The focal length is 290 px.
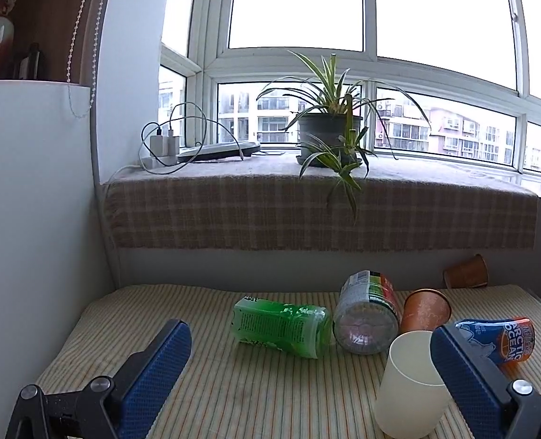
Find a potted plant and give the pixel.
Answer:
(331,132)

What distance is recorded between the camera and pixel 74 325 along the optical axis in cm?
40.2

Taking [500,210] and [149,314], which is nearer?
[149,314]

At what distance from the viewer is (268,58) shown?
3.531 feet

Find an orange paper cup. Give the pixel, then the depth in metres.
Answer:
[425,309], 0.316 metres

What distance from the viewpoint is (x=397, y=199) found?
0.471 metres

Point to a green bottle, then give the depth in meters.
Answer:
(284, 328), 0.318 meters

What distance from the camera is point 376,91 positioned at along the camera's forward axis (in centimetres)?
110.9

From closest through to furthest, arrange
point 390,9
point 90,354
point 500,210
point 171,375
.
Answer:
point 171,375 → point 90,354 → point 500,210 → point 390,9

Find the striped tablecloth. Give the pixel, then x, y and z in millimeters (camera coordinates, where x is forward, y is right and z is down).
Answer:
(260, 415), at (248, -16, 198)

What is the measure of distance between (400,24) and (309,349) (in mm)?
1378

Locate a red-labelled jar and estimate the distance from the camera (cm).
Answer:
(366, 318), 31.0 cm

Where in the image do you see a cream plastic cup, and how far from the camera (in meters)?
(409, 389), 0.180 meters

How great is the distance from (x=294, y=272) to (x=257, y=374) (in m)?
0.242

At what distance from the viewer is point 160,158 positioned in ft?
2.202

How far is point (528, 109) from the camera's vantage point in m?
1.001

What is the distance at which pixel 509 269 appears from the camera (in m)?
0.487

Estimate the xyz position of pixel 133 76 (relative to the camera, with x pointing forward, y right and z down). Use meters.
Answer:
(0.577, -0.333, -0.340)

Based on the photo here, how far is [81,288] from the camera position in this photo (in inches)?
17.51

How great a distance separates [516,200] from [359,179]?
36.0cm

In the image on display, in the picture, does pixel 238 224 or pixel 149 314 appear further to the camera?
pixel 238 224

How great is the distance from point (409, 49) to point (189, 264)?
1.268 metres

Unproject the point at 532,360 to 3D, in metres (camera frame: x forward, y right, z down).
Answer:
(0.246, 0.362, 0.193)
